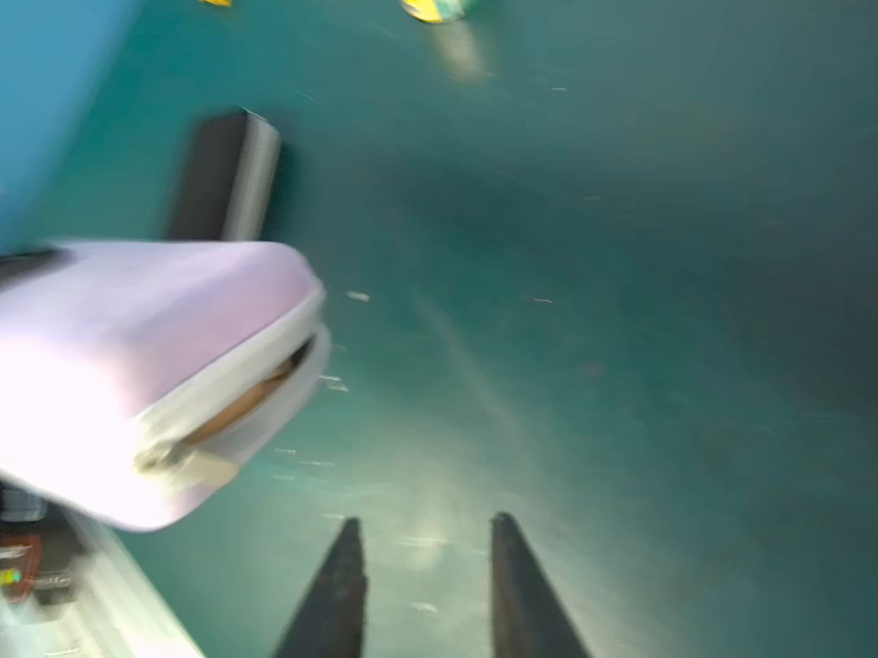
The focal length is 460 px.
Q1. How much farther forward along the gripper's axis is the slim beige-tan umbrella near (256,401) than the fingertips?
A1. 2.9 centimetres

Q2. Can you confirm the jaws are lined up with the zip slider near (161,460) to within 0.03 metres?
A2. no

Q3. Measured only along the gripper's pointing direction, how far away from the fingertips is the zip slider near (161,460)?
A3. 0.9 centimetres

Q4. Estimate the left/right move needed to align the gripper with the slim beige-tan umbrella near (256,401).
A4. 4.1 centimetres to the left

